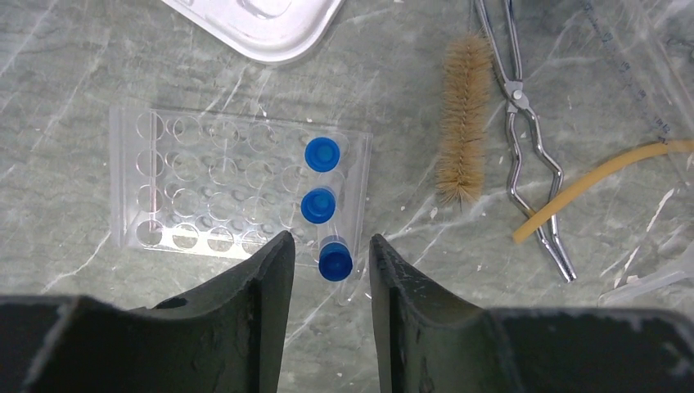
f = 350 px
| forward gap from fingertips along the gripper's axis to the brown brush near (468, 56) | 9.7 centimetres |
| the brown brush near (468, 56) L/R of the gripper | right |
